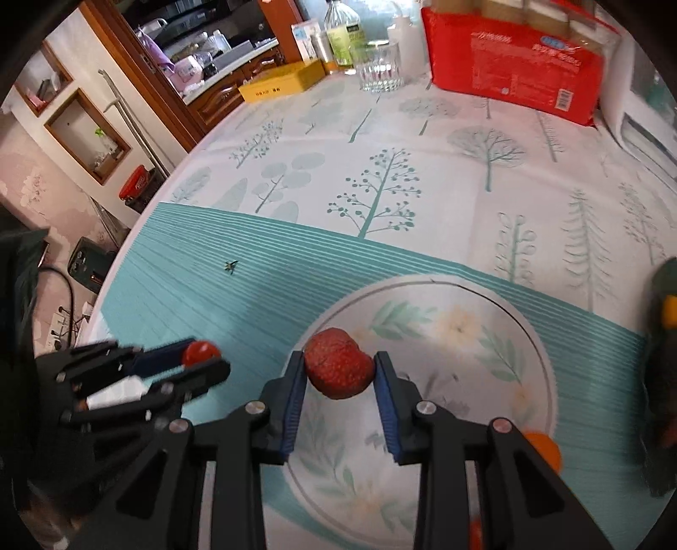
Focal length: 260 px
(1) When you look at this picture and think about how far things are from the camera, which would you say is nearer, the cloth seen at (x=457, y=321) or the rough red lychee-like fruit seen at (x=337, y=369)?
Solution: Pretty sure it's the rough red lychee-like fruit.
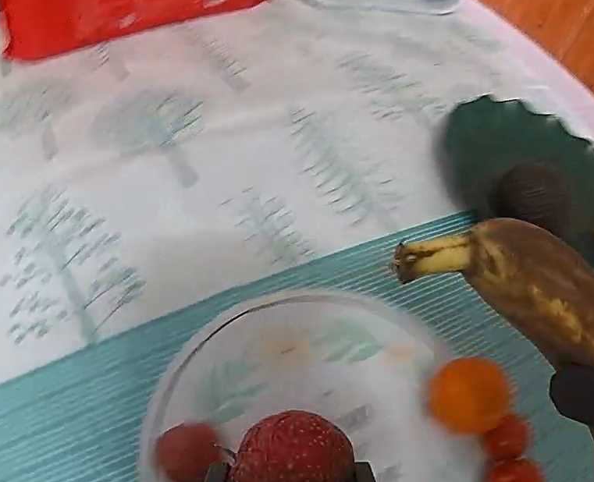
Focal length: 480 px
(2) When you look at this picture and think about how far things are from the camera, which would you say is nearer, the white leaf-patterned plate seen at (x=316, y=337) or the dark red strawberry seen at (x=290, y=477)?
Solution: Pretty sure it's the dark red strawberry.
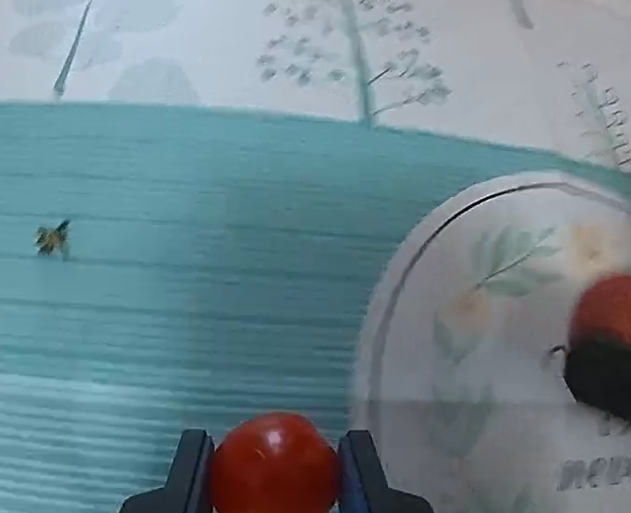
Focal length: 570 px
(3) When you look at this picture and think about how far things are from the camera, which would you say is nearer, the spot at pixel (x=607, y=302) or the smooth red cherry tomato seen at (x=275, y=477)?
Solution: Pretty sure it's the smooth red cherry tomato seen at (x=275, y=477).
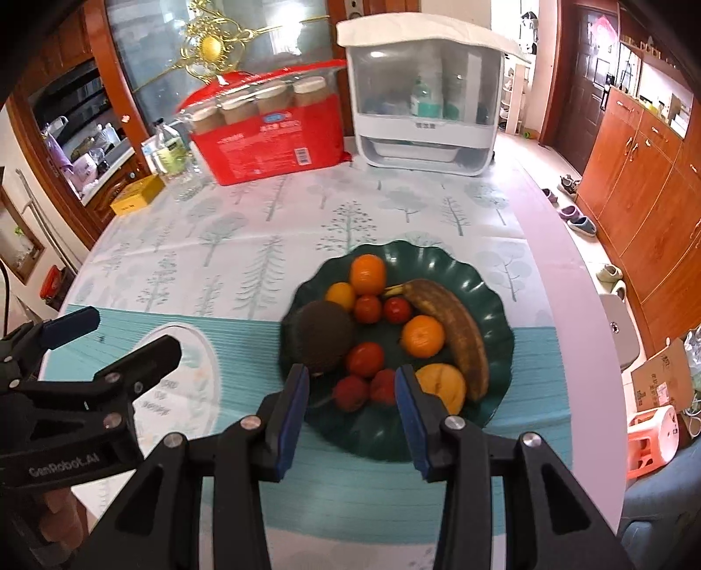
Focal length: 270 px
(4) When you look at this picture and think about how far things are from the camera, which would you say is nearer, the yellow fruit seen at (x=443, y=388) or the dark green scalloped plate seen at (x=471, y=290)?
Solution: Pretty sure it's the yellow fruit.
